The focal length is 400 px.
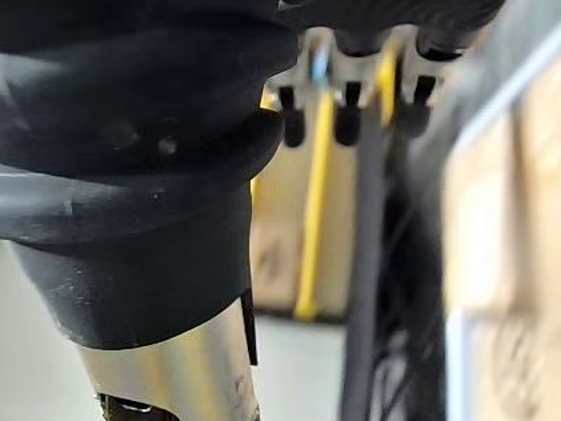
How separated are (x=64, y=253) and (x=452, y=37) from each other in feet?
0.32

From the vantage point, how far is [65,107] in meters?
0.05

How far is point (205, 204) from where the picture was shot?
64 millimetres

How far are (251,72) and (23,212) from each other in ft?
0.12

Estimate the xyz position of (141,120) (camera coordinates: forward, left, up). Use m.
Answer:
(0.052, 0.018, 0.012)

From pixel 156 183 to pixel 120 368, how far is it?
0.04 metres

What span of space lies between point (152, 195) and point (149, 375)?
0.04 meters

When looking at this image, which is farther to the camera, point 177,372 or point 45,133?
point 177,372

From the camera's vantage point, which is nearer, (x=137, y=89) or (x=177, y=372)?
(x=137, y=89)

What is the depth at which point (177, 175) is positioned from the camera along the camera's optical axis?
59 mm

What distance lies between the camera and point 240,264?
0.08m

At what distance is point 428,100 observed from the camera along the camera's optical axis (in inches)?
5.31

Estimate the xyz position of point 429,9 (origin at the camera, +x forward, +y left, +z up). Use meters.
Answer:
(0.081, -0.031, 0.042)

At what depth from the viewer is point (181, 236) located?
0.217 feet

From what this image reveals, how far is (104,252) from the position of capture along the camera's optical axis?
0.06 meters

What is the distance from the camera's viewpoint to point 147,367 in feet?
0.26

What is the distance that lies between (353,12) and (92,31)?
0.06 meters

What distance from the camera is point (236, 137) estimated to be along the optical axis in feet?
0.20

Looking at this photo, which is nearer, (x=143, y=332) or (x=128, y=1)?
(x=128, y=1)

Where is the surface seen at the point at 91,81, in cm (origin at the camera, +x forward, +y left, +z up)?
(4.6, 2.2, 1.5)

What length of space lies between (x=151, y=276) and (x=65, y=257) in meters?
0.01
